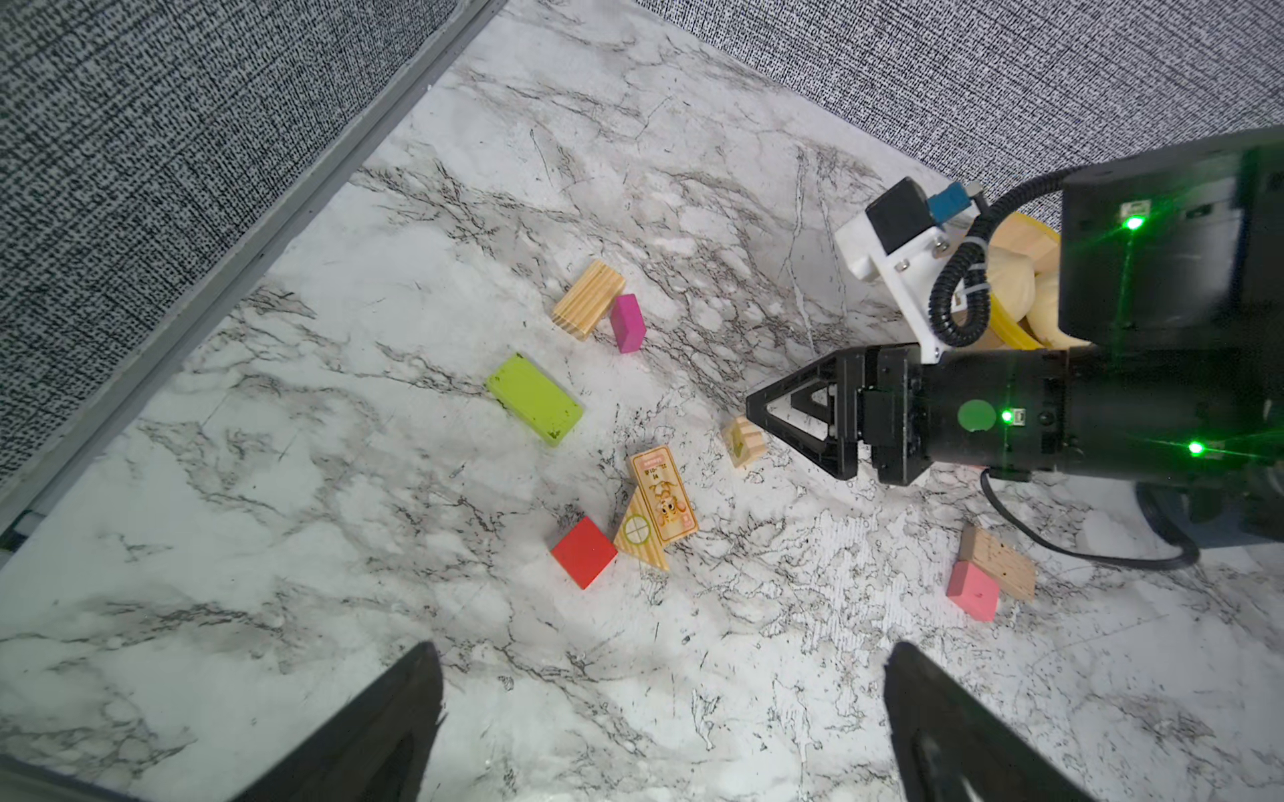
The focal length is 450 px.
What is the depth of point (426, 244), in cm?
33.5
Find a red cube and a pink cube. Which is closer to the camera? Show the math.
Red cube: pixel (584, 552), depth ≈ 27.7 cm
Pink cube: pixel (974, 590), depth ≈ 34.3 cm
Depths: 27.7 < 34.3
Closer to the camera: red cube
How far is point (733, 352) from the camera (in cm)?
37.7
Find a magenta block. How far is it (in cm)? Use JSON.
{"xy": [627, 323], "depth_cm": 32.5}
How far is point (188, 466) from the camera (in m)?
0.251
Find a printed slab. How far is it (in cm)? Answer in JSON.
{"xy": [664, 495], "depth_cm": 30.3}
